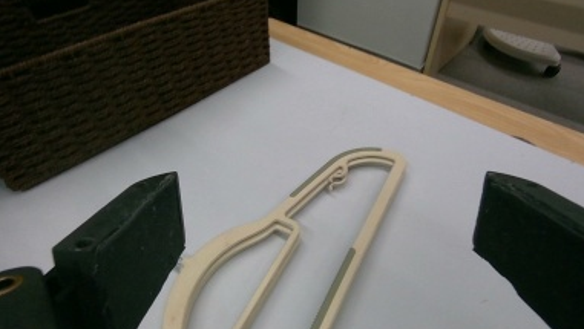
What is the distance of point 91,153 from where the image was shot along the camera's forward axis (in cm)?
38.2

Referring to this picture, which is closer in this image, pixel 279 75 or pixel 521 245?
pixel 521 245

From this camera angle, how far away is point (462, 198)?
0.333 metres

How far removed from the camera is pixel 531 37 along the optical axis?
118.0cm

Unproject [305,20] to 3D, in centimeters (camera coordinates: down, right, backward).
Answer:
(-76.9, 7.4, -177.5)

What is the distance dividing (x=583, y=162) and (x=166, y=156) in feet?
1.612

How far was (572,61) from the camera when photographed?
5.308 feet

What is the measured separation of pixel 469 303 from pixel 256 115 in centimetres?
31.3

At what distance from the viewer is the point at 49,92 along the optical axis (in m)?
0.327

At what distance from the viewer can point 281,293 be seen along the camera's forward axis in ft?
0.889

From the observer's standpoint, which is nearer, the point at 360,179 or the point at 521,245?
the point at 521,245

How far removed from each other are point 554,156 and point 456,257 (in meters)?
0.196

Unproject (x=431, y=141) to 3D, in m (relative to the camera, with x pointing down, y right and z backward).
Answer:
(-0.027, 0.166, -0.393)

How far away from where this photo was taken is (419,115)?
1.404 feet

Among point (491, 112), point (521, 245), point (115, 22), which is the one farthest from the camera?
point (115, 22)

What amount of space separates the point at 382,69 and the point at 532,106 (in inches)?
47.78

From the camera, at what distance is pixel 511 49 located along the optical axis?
1.557 meters

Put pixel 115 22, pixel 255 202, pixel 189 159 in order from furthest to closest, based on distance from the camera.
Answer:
pixel 115 22, pixel 189 159, pixel 255 202

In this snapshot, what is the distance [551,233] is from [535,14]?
1.429 meters

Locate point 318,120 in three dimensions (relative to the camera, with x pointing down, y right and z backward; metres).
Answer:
(-0.057, 0.034, -0.429)

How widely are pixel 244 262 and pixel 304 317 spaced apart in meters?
0.070

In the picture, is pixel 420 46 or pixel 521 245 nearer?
pixel 521 245

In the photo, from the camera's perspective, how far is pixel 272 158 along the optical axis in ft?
1.253
